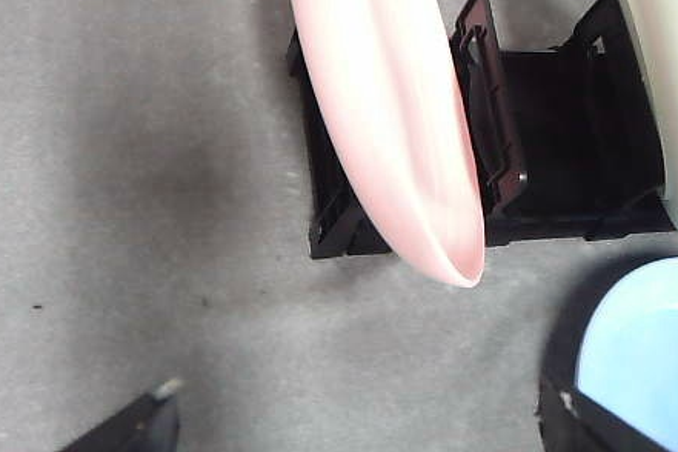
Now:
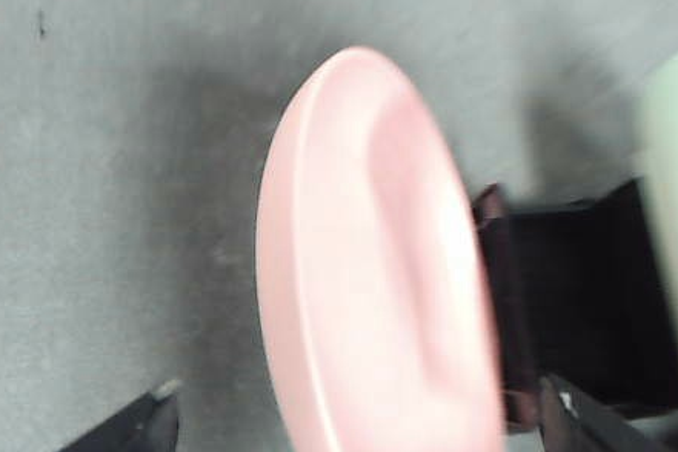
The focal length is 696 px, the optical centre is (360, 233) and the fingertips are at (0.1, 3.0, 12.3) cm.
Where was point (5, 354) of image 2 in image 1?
[8, 148]
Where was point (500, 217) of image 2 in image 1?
[486, 27]
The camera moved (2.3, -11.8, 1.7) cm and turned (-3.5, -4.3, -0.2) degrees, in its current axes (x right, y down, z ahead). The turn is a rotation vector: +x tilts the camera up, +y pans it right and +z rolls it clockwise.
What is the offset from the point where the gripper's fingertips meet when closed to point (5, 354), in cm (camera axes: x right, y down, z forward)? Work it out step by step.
Match in image 1: (8, 148)
Lens distortion: small
Without the rotation = (8, 148) rotated by (3.5, 4.3, 0.2) degrees = (69, 107)
Shift in y = 107 − 354 = -247 px
Pixels from centre = 107 − 233 = -126 px
Depth = (focal length × move down − pixels from centre × move ahead) / shift = (696 × (-11.8) − (-126) × 1.7) / (-247) = (-8212.8 − (-214.2)) / (-247) = -7998.6 / (-247) = 32.4 cm
Right of the camera = (x − centre x) × depth / focal length = (5 − 360) × 32.4 / 696 = -16.5 cm
Down from the camera = (y − centre y) × depth / focal length = (354 − 233) × 32.4 / 696 = 5.6 cm
Offset = (right, down, depth) − fingertips = (-16.5, 5.6, 32.4) − (0.1, 3.0, 12.3) = (-16.6, 2.6, 20.1) cm
If I closed now, would that point be between the fingertips? no
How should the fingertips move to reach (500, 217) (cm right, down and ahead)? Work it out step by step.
Match in image 1: (486, 27)
Lens distortion: small
Without the rotation = (486, 27) rotated by (3.5, 4.3, 0.2) degrees = (545, -24)
Shift in y = -24 − 217 = -241 px
Pixels from centre = -24 − 233 = -257 px
Depth = (focal length × move down − pixels from centre × move ahead) / shift = (696 × (-11.8) − (-257) × 1.7) / (-241) = (-8212.8 − (-436.9)) / (-241) = -7775.9 / (-241) = 32.3 cm
Right of the camera = (x − centre x) × depth / focal length = (500 − 360) × 32.3 / 696 = 6.5 cm
Down from the camera = (y − centre y) × depth / focal length = (217 − 233) × 32.3 / 696 = -0.7 cm
Offset = (right, down, depth) − fingertips = (6.5, -0.7, 32.3) − (0.1, 3.0, 12.3) = (6.4, -3.7, 20.0) cm
If I closed now, would that point be between the fingertips? no
